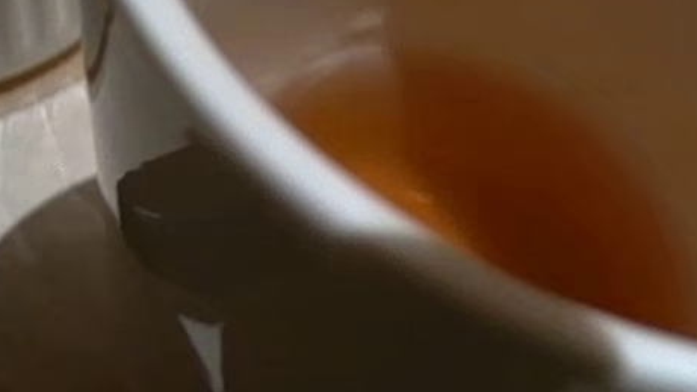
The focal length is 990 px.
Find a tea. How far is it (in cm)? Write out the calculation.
Position in the image: (472, 152)
Edge pixels: (309, 70), (680, 261)
Size in the image = √((680 − 309)² + (261 − 70)²) = 417 px
Actual size ≈ 5.6 cm
Depth = focal length × actual size / size in the image = 990 × 5.6 / 417 = 13.3 cm
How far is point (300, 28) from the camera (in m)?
0.13
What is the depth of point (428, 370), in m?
0.06
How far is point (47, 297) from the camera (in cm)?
15.5
